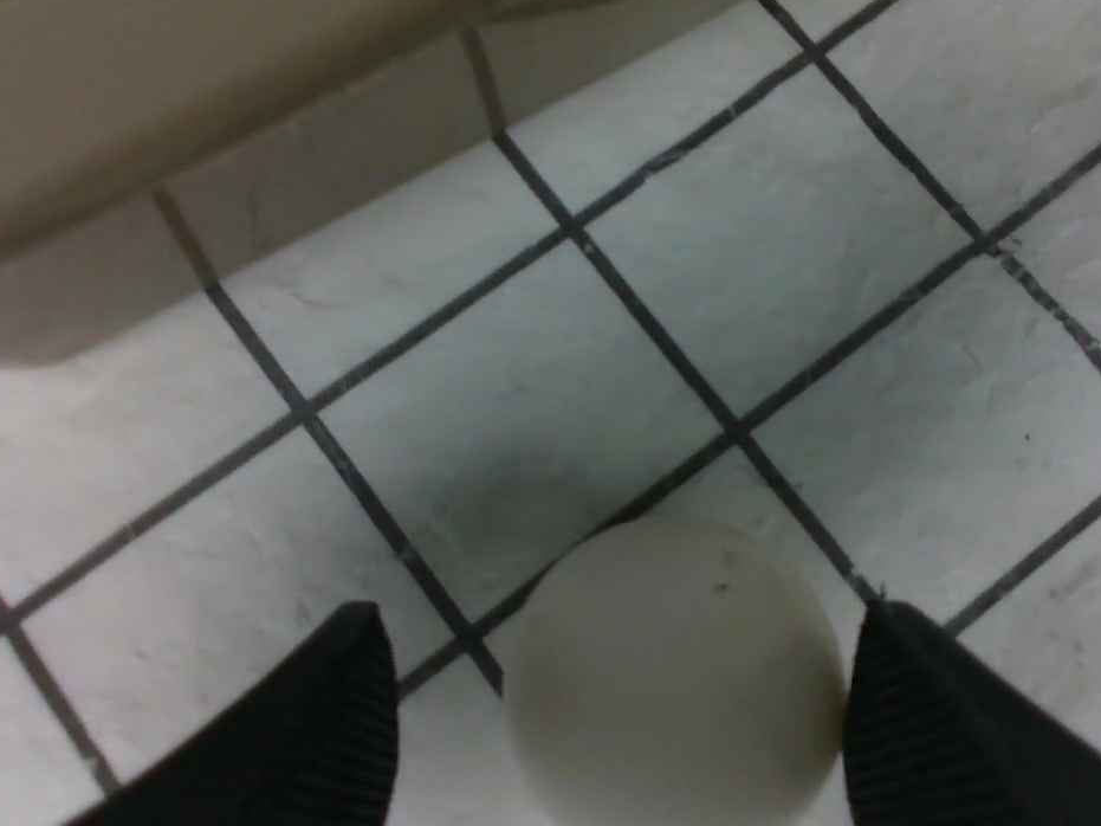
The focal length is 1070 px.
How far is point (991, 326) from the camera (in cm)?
16.0
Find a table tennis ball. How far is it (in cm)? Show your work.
Position in the image: (672, 662)
Endpoints: (505, 672), (842, 672)
Apparent span = 842 - 505 = 337 px
Physical span: about 3.9 cm
Depth = focal length * physical span / apparent span = 1070 * 3.9 / 337 = 12.4 cm
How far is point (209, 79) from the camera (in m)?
0.065
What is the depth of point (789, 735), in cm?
11.5
